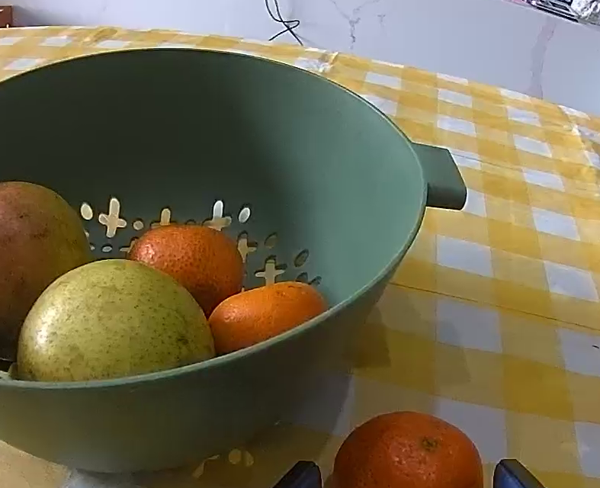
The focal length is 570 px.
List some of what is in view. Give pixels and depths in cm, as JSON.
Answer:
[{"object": "mango", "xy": [11, 256], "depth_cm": 18.0}, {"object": "green colander bowl", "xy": [251, 386], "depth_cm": 13.0}, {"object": "green pear", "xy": [114, 325], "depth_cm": 15.0}, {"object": "mandarin", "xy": [408, 481], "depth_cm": 13.4}]

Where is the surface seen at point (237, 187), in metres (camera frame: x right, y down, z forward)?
(-0.031, -0.028, 0.280)

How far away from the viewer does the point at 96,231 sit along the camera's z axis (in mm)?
272

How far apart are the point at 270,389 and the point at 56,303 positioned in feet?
0.23

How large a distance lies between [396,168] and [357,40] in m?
1.54

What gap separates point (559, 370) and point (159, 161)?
216 millimetres

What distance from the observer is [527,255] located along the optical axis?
301 mm

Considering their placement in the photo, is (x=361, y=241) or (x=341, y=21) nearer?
(x=361, y=241)

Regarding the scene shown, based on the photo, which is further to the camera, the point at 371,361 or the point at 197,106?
the point at 197,106

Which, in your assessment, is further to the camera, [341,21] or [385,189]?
[341,21]

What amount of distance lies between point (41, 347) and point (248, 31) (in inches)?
64.96

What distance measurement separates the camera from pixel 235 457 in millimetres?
185

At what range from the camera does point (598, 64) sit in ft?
4.99

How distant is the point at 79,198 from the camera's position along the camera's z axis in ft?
0.89

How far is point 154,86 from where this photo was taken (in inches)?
10.35

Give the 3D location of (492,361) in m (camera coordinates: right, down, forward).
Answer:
(0.083, 0.050, 0.233)

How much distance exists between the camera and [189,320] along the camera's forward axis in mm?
165

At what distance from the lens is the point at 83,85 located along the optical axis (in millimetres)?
250
